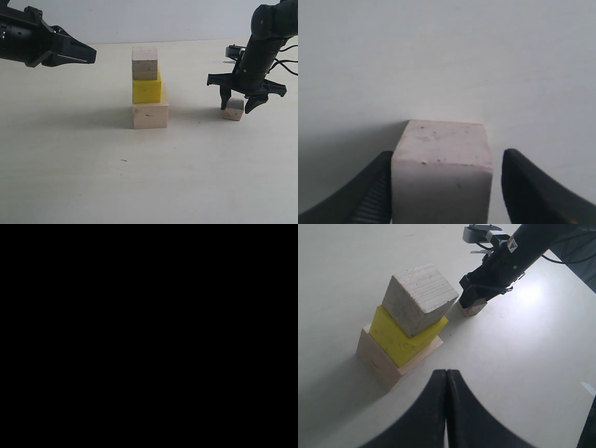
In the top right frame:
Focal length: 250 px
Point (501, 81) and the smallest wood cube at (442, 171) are 5.5cm apart.
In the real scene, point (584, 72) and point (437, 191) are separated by 8.9cm, point to point.
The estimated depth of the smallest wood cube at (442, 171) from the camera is 10.0cm.
